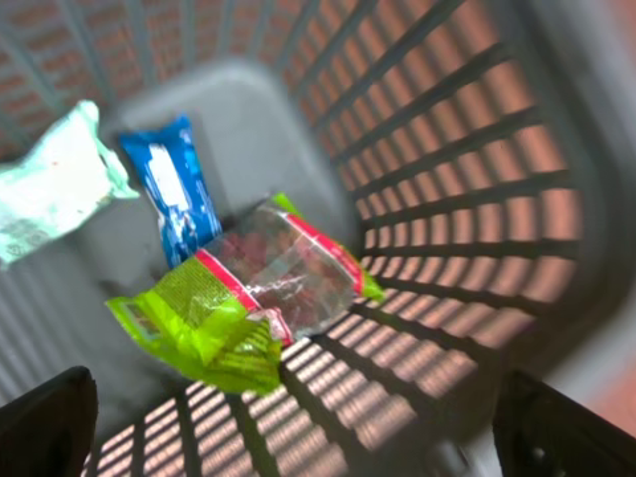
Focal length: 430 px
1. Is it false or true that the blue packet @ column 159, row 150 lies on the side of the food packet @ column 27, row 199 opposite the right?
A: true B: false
B
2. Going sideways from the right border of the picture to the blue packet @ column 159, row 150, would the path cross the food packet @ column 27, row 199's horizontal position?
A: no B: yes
A
